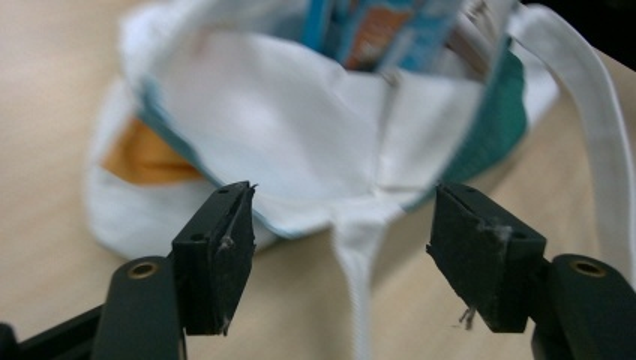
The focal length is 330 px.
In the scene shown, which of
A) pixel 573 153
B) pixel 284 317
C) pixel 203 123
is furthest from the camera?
pixel 573 153

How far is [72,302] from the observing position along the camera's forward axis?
0.464 ft

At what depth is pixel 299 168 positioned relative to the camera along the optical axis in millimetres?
201

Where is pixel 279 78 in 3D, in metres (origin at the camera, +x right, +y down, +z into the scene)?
(-0.024, -0.065, 0.209)

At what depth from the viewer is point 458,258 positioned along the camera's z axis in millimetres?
83

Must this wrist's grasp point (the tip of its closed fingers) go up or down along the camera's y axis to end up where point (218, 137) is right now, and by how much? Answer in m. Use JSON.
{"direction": "up", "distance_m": 0.032}

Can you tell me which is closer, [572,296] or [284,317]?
[572,296]

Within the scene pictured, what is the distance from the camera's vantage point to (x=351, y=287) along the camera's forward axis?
17.0cm

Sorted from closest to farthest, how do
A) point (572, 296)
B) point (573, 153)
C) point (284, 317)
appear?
1. point (572, 296)
2. point (284, 317)
3. point (573, 153)

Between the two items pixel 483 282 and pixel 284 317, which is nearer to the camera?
pixel 483 282

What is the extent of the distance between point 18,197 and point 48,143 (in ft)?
0.116

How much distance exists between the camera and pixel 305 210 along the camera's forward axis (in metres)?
0.184

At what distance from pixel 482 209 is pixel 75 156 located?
0.668 ft

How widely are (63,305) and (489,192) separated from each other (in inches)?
10.09

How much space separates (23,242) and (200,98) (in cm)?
11.5

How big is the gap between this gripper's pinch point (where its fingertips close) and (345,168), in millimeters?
93

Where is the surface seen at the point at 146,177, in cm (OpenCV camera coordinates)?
(-9.2, -0.1, 17.6)

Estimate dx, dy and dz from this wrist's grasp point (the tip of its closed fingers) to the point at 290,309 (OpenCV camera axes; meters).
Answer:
(-0.023, 0.057, 0.045)

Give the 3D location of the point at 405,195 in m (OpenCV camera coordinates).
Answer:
(0.055, 0.010, 0.201)

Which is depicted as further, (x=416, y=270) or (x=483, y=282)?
(x=416, y=270)

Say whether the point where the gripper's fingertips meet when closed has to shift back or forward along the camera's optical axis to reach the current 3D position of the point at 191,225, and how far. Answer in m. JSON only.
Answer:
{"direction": "back", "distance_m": 0.038}

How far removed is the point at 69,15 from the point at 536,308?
330mm

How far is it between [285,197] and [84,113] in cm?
13.5

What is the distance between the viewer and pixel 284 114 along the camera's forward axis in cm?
20.8

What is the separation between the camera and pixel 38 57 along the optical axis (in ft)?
0.704

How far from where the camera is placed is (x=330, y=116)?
0.679 feet

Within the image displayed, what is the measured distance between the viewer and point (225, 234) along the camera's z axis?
0.249ft
